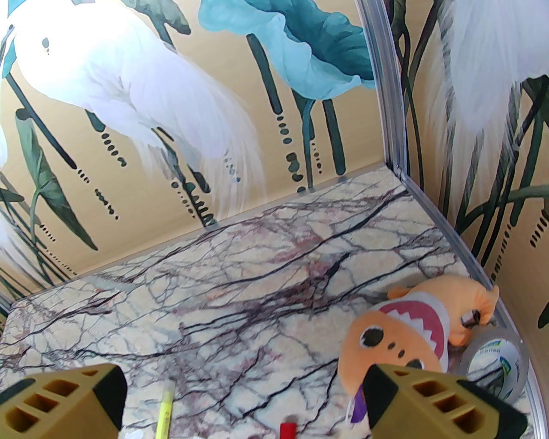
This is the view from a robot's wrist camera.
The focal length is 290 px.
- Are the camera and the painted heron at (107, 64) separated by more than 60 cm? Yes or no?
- no
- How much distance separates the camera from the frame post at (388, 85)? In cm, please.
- 41.4 cm
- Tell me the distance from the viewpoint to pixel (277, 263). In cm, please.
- 44.0 cm
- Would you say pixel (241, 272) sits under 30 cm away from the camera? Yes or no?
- no
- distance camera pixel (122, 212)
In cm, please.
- 53.9 cm
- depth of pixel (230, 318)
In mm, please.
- 397 mm
